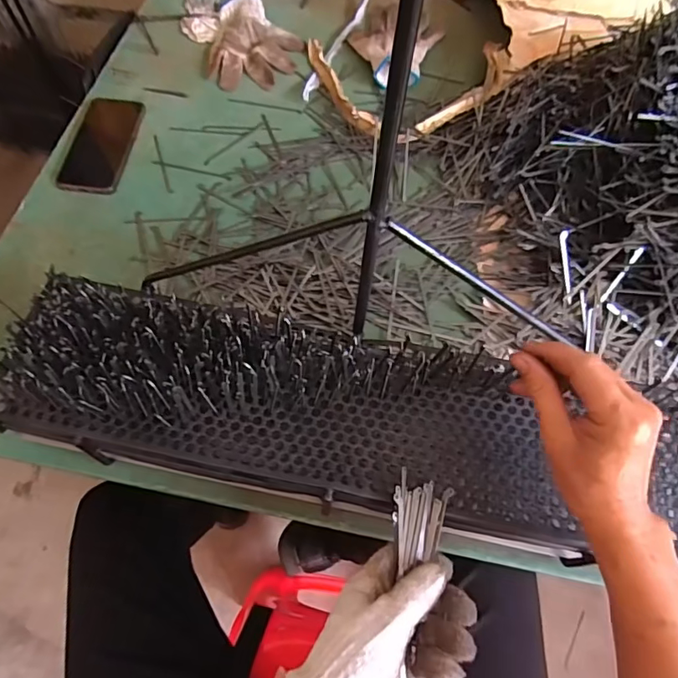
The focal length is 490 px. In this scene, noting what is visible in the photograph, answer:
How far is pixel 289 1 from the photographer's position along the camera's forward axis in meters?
0.808

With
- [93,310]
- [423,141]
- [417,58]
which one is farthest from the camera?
[417,58]

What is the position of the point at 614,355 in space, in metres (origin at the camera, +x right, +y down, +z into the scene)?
(0.295, 0.018, 0.530)

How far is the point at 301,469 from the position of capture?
39.1cm

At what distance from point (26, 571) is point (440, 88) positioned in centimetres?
115.7

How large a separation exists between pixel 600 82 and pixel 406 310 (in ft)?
1.293

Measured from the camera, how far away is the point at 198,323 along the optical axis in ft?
1.329

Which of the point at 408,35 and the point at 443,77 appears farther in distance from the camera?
the point at 443,77

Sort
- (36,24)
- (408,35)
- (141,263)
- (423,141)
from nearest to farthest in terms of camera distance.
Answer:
(408,35) < (141,263) < (423,141) < (36,24)

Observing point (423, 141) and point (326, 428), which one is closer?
point (326, 428)

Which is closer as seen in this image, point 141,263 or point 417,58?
point 141,263

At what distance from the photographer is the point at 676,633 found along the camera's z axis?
0.283 metres

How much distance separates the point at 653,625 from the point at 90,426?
41.5 cm

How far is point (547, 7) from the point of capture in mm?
792

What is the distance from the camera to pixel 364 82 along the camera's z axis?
0.732 metres

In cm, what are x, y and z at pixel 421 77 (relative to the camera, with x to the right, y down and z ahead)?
(12.1, -38.5, 72.3)

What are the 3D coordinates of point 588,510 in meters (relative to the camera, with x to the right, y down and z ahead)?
(0.156, 0.107, 0.309)

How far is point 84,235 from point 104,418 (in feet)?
1.006

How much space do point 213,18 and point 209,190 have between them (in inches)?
13.95

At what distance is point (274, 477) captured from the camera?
0.388 meters

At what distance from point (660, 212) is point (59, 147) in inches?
28.94

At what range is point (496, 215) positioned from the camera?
630 millimetres

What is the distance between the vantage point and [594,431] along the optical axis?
0.979 ft
